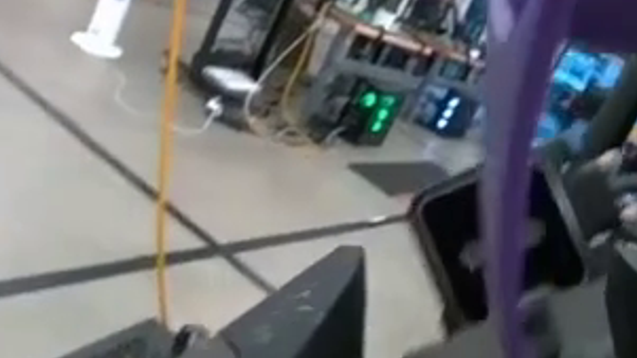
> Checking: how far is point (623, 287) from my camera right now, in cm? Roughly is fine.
10cm.
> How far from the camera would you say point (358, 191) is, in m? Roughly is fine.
3.96m.
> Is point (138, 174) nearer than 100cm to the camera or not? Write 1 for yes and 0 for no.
0
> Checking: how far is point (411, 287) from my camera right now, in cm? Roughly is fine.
310cm.
